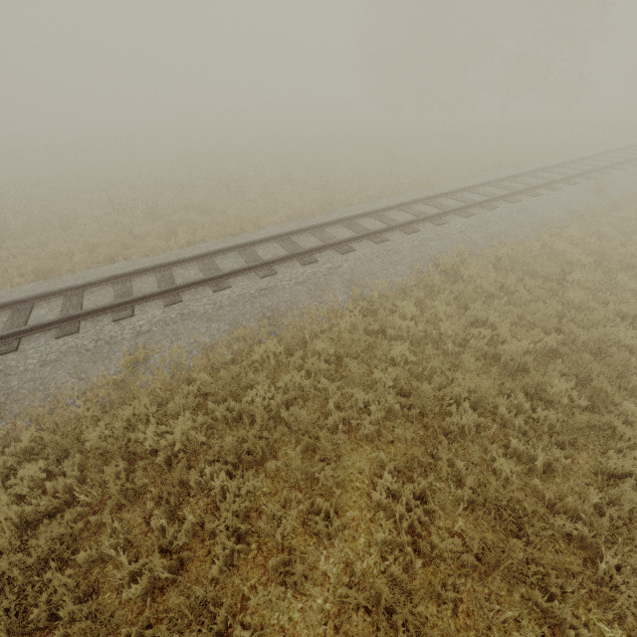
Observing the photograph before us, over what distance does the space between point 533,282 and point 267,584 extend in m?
8.44

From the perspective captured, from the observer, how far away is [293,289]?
8000 mm

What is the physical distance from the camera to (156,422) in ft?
18.6

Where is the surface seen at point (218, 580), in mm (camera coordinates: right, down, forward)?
(-1194, 3130, 3801)

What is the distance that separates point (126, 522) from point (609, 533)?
5980mm

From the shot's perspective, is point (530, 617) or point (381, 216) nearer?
point (530, 617)

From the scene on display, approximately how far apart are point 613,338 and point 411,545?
18.8 feet

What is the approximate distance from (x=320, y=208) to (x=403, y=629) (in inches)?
482

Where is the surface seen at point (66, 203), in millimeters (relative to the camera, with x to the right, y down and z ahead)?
(-12774, -5820, 16125)

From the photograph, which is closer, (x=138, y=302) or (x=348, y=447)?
(x=348, y=447)

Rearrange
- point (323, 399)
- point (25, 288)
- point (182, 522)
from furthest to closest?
point (25, 288), point (323, 399), point (182, 522)

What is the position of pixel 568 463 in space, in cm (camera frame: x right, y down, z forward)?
(344, 199, 438)

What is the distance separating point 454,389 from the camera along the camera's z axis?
210 inches

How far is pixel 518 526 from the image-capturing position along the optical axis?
4.01 m

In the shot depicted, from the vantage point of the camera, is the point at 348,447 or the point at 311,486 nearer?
the point at 311,486

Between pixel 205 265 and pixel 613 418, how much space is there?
915 centimetres

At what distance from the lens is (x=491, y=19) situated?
2744 centimetres

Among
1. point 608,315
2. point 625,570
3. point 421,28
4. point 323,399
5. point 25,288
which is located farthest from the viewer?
point 421,28

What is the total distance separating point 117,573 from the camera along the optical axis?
3682mm

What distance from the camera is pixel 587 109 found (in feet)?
111

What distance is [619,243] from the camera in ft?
30.9
